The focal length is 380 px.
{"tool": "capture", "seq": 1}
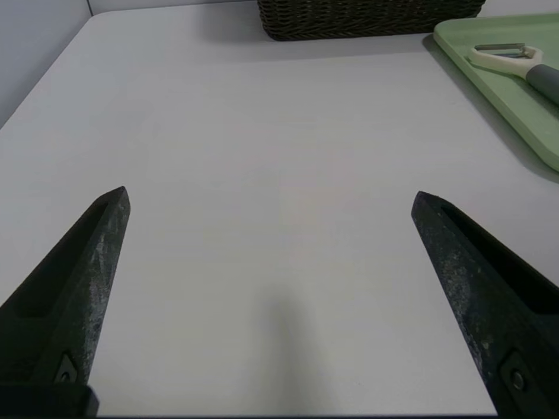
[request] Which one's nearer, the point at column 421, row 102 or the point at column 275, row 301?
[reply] the point at column 275, row 301
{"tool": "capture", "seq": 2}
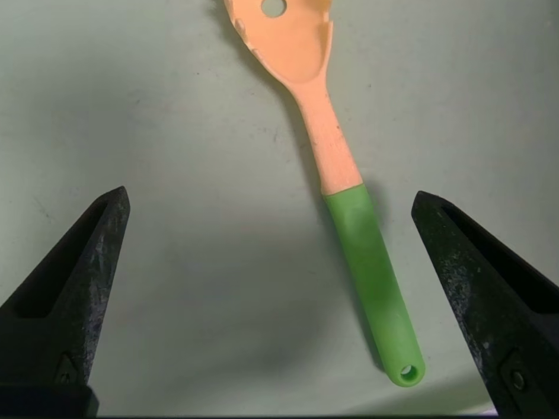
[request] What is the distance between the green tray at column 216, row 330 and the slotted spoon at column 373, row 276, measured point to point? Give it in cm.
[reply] 6.4 centimeters
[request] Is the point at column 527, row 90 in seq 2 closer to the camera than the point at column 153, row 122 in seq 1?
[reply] yep
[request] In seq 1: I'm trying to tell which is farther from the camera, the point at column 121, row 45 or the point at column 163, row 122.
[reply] the point at column 121, row 45
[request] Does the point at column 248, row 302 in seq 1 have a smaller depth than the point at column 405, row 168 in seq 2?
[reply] nope
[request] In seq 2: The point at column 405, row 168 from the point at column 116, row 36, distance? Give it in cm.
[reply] 12.6 centimeters
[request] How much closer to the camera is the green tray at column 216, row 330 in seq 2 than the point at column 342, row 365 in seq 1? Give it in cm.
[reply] 2.5 centimeters
